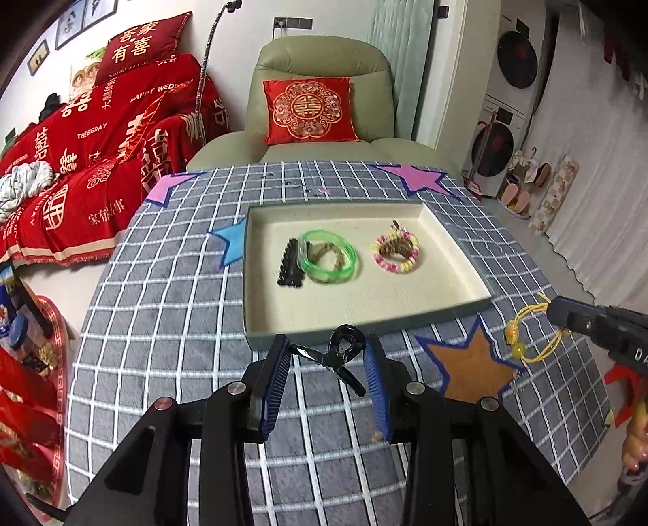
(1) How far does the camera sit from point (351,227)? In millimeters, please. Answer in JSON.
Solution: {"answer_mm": 372}
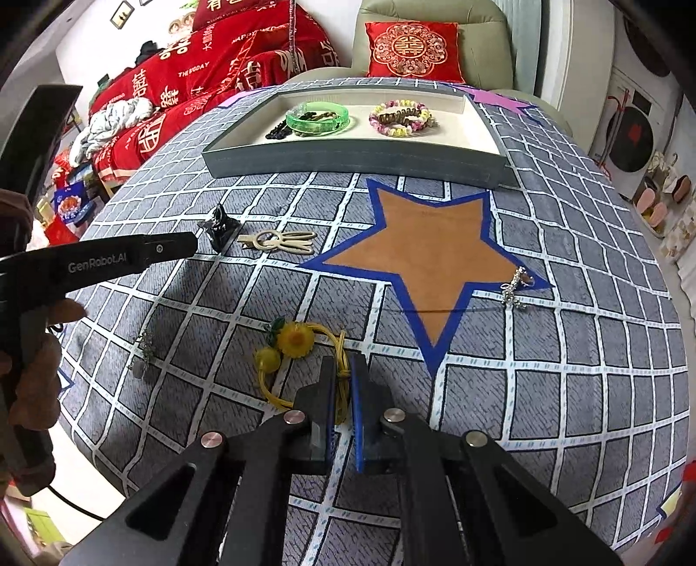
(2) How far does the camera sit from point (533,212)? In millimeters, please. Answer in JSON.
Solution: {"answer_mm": 176}
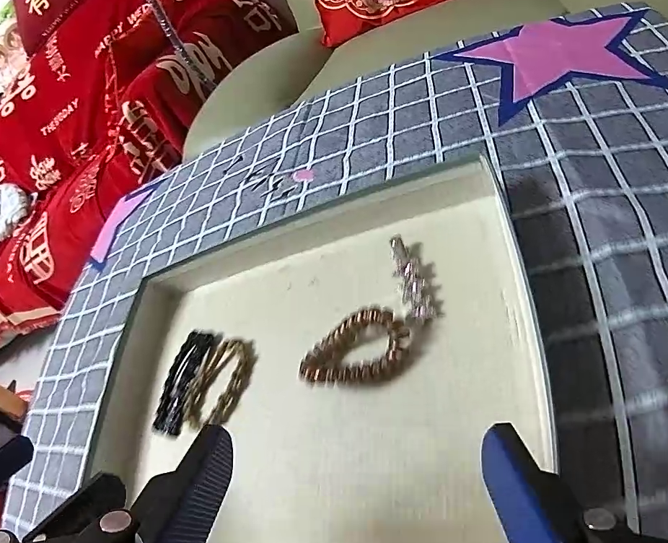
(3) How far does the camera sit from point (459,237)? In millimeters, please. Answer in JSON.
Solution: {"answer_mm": 257}
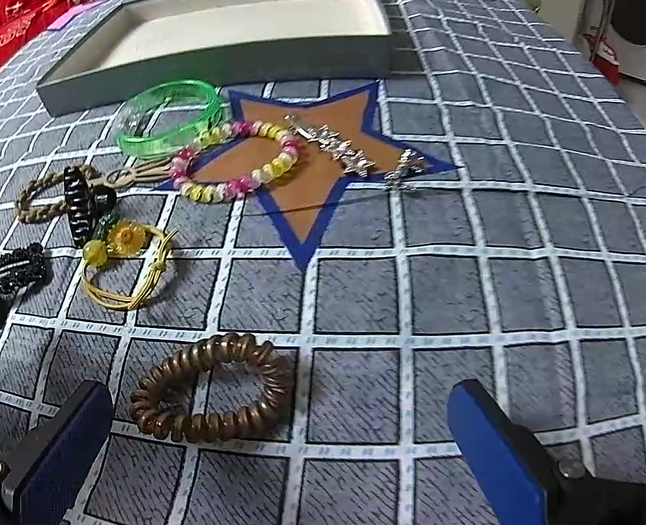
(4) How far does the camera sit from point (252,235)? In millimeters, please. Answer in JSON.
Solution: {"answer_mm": 185}
